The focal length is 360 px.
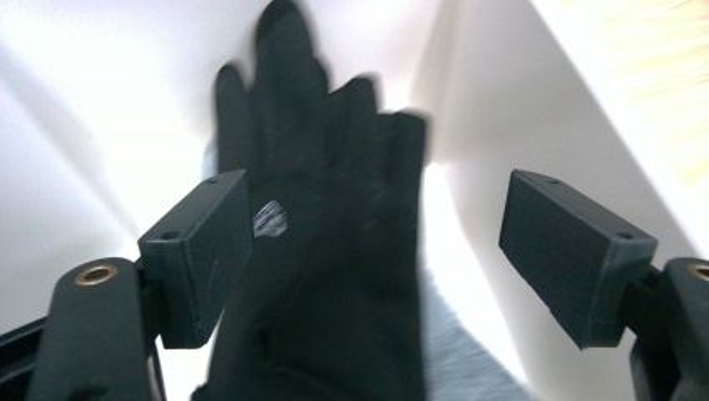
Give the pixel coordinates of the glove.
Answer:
(335, 251)

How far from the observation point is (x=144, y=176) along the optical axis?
0.798 ft

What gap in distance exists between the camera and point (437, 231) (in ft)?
0.83

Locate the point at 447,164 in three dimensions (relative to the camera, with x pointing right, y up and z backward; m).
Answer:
(0.067, 0.026, -0.263)

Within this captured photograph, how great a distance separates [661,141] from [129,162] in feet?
1.33

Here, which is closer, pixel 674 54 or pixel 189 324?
pixel 189 324

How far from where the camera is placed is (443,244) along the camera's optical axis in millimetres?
251

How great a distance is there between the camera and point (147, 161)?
0.24 metres

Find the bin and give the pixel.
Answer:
[504, 126]

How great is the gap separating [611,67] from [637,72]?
0.03 meters

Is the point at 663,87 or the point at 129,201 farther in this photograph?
the point at 663,87

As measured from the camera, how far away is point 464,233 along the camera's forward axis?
0.835 ft

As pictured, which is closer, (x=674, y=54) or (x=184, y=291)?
(x=184, y=291)

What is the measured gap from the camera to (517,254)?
101mm

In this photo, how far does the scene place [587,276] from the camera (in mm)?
77

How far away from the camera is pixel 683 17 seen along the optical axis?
13.97 inches

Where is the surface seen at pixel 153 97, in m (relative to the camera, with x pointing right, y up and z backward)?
(-0.118, 0.061, -0.212)

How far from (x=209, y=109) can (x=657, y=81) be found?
0.38 metres

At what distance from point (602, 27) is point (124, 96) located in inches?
15.94
